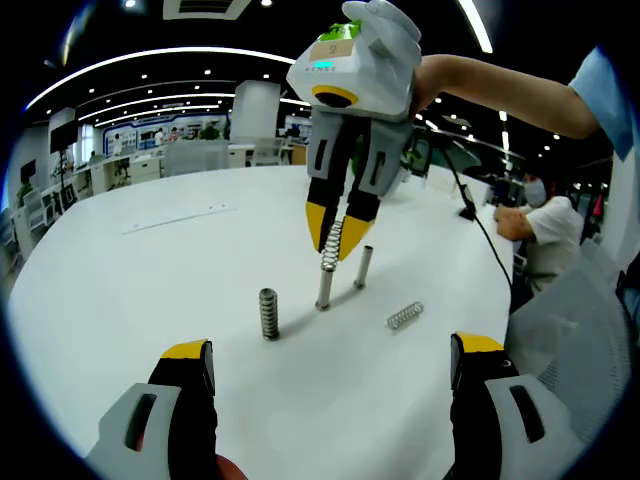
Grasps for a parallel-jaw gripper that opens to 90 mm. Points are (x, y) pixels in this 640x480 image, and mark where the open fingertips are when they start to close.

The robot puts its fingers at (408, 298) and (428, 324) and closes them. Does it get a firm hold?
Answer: Yes

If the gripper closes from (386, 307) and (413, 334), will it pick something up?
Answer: Yes

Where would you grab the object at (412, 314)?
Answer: [[396, 307], [416, 325]]

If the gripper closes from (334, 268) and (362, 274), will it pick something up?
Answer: No

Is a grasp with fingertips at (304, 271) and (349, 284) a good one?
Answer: Yes

